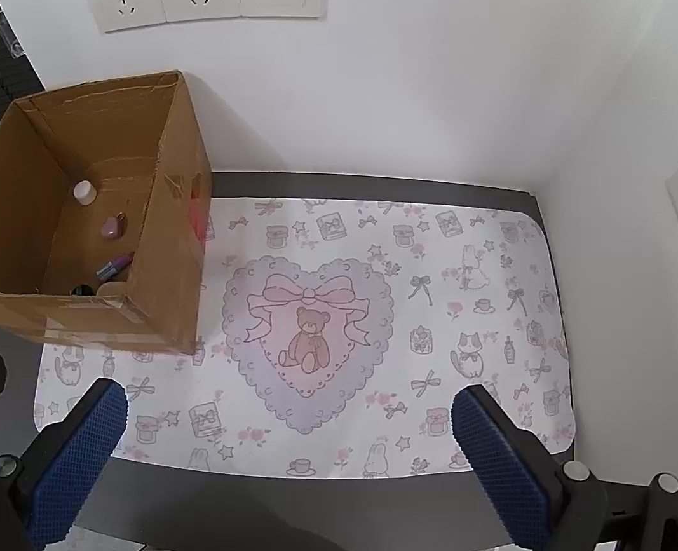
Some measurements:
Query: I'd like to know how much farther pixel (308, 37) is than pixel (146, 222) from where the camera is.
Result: Pixel (308, 37) is 6.9 cm farther back.
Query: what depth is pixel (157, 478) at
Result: Depth: 42.0 cm.
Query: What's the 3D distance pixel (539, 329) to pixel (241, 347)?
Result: Looks like 44.4 cm.
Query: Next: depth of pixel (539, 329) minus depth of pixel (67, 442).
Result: by 48.1 cm
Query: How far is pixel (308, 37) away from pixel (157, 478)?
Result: 56.9 cm or so.
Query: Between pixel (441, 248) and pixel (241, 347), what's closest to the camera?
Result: Should be pixel (241, 347).
